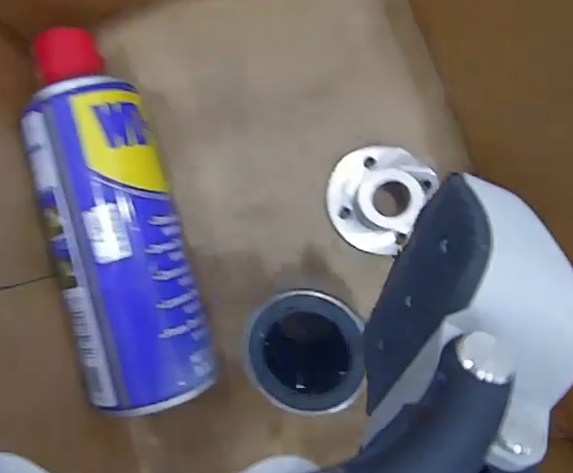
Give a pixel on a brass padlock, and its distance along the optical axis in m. I can't find the brass padlock in this picture.
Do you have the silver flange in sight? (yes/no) Yes.
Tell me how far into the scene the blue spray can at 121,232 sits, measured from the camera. 0.217 metres.
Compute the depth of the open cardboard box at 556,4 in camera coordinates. 0.169 metres.
